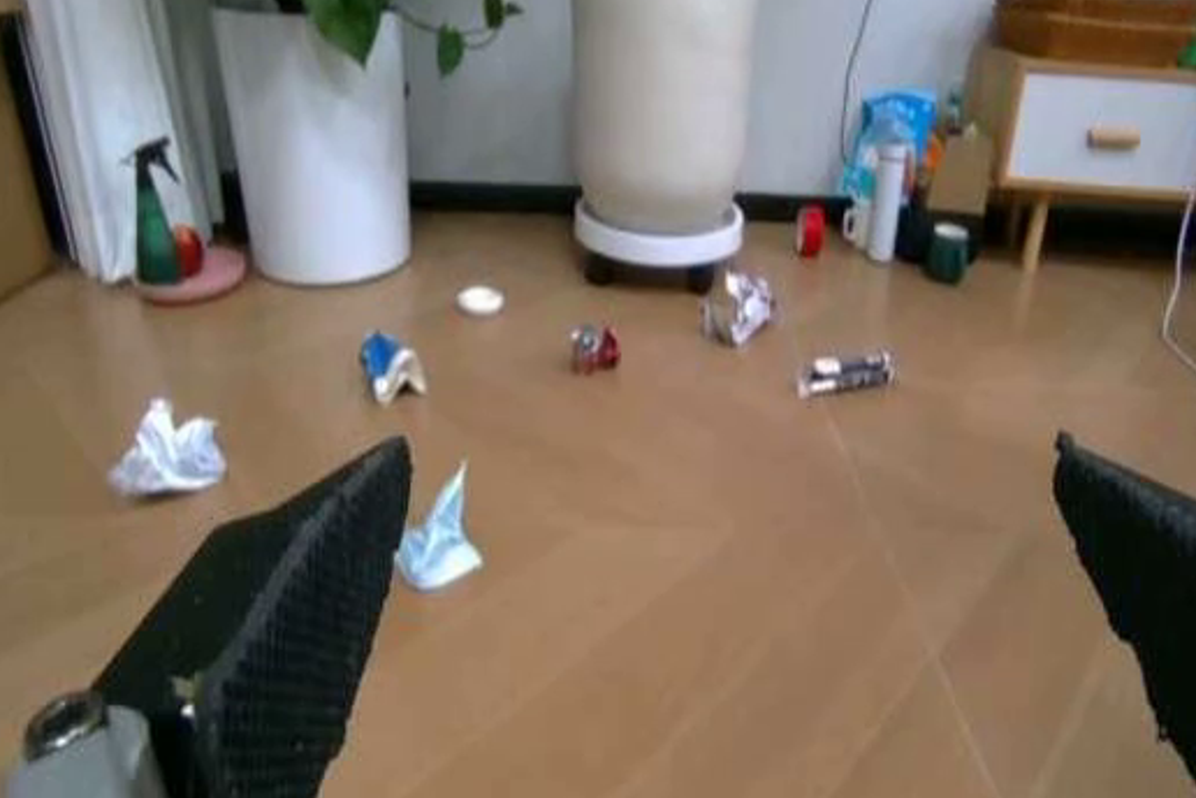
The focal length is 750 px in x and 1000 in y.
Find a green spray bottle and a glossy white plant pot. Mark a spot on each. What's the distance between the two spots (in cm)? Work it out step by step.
Green spray bottle: at (156, 242), depth ≈ 148.6 cm
Glossy white plant pot: at (316, 119), depth ≈ 148.3 cm
Gap across the image ≈ 37.3 cm
Depth gap = 148.6 - 148.3 = 0.3 cm
Straight-line distance = sqrt(gap across the image^2 + depth gap^2) = sqrt(37.3^2 + 0.3^2) = 37.3 cm
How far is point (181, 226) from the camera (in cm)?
161.8
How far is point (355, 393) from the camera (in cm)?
125.3
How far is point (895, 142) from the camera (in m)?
1.855
